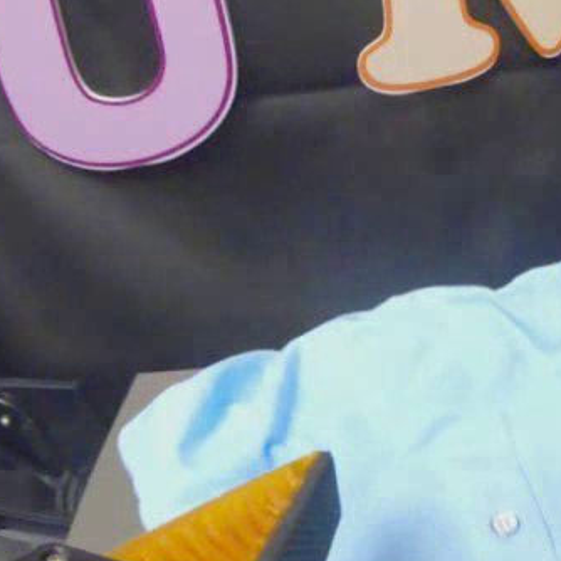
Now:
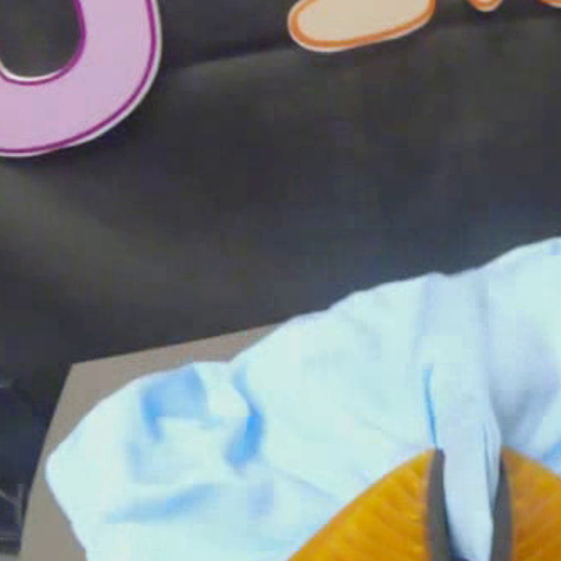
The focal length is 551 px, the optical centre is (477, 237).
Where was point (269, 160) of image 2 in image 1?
[339, 190]
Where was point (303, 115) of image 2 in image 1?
[373, 150]
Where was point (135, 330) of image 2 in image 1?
[200, 337]
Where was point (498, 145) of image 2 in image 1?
[559, 186]
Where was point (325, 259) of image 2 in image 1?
[387, 285]
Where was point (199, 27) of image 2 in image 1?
[273, 61]
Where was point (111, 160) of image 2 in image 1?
[188, 179]
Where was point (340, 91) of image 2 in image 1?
[408, 129]
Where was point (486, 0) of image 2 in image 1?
[550, 47]
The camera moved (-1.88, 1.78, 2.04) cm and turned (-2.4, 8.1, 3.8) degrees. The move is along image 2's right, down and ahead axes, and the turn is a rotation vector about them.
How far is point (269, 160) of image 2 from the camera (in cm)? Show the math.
In image 1: (339, 190)
Lens distortion: too large to triangulate
Estimated depth ≈ 44.3 cm
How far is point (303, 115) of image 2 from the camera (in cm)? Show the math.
In image 1: (373, 150)
Lens distortion: too large to triangulate
Estimated depth ≈ 43.0 cm
